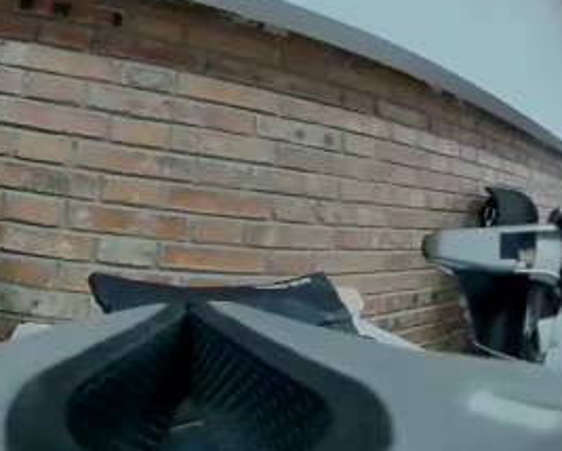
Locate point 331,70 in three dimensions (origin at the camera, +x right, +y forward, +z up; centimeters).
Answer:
(14.1, 74.9, 37.7)

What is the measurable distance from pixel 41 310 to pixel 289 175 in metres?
0.577

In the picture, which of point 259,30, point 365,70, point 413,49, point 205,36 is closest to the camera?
point 205,36

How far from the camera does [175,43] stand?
544 millimetres

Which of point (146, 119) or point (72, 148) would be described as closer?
point (72, 148)

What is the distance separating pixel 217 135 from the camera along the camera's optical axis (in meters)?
0.615

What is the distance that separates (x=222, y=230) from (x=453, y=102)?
0.923 meters

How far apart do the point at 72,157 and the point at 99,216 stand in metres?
0.121

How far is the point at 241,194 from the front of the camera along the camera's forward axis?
2.153 ft

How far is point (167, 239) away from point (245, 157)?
23.3 cm

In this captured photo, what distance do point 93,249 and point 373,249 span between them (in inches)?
26.66

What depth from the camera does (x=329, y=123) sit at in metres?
0.759

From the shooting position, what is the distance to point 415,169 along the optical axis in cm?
93.8

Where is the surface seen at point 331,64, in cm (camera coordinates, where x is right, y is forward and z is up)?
(14.3, 74.8, 39.4)

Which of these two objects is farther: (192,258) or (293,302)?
(192,258)

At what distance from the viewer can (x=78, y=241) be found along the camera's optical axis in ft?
1.642

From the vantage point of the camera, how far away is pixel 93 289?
0.247 meters

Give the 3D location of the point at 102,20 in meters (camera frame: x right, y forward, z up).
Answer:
(-0.331, 0.459, 0.394)

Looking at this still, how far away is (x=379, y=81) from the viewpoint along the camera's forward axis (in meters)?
0.840

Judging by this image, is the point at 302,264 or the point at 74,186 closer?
the point at 74,186

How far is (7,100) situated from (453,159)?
1247 mm

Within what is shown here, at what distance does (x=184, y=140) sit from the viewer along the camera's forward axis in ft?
1.903

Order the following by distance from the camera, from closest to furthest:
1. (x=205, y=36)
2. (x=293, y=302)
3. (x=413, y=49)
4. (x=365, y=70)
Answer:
(x=293, y=302) < (x=205, y=36) < (x=413, y=49) < (x=365, y=70)
